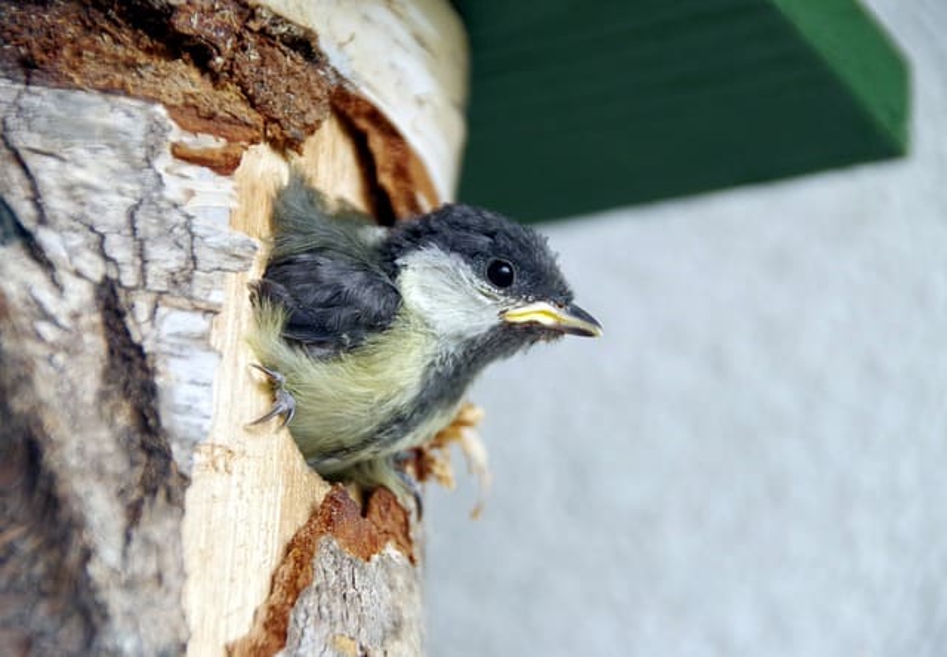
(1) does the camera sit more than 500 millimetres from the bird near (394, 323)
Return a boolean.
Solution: False
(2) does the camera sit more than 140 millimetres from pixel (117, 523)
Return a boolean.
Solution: True
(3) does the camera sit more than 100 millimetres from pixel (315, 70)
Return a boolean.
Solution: True
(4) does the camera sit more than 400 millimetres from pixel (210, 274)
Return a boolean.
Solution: False
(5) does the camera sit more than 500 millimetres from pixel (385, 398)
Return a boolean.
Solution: False
